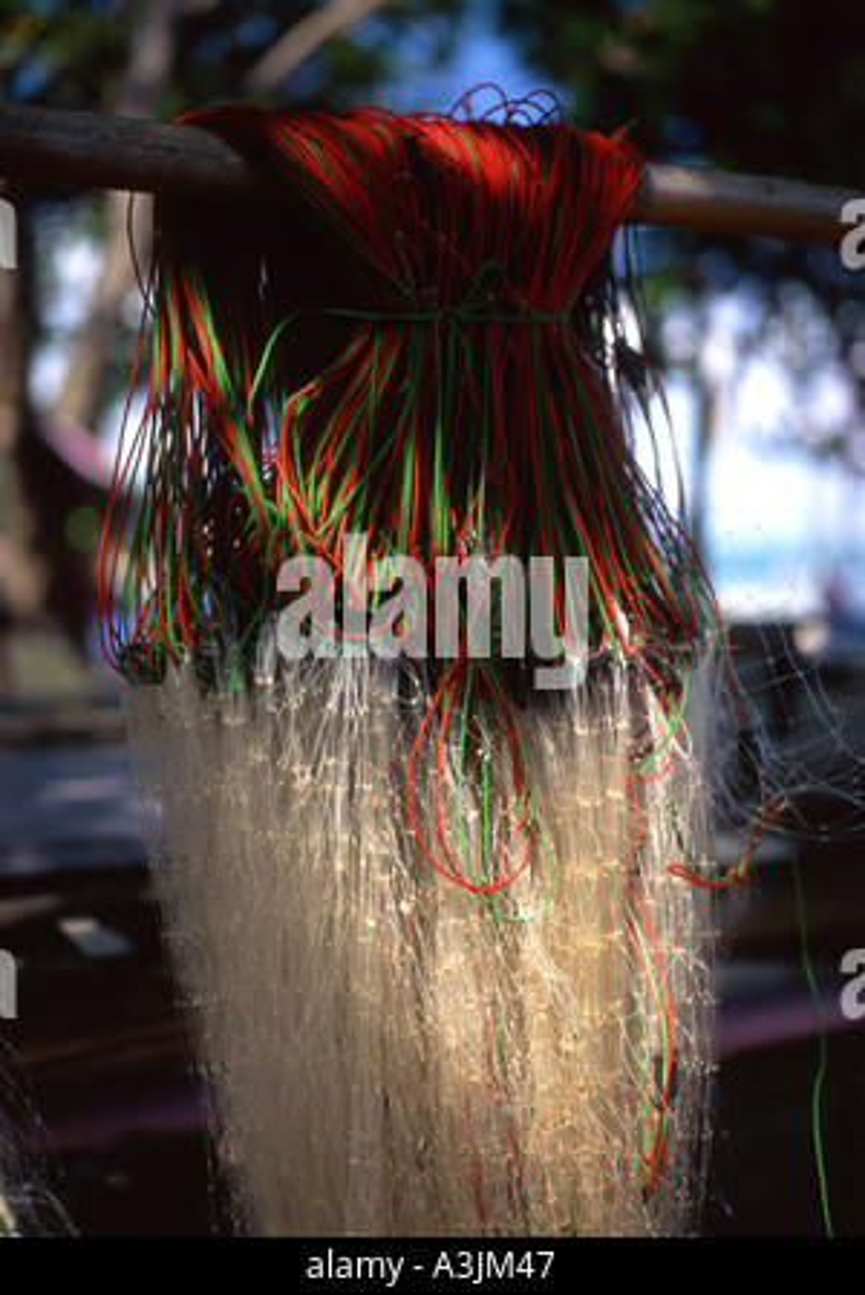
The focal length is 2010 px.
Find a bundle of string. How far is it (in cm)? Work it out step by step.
Location: (422, 788)
Opposite edges: (361, 113), (474, 1230)
Span in the image = √((474 - 361)² + (1230 - 113)²) = 1123 px
Actual span ≈ 71.0 cm
Depth = focal length · actual span / span in the image = 2010 · 71.0 / 1123 = 127.1 cm
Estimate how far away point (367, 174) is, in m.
1.26
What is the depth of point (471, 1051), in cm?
124.2
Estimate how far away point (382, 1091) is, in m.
1.25
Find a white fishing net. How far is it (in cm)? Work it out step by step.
Location: (431, 970)
Opposite edges: (165, 682), (696, 1224)
Span in the image = √((696 - 165)² + (1224 - 682)²) = 759 px
Actual span ≈ 47.3 cm
Depth = focal length · actual span / span in the image = 2010 · 47.3 / 759 = 125.3 cm
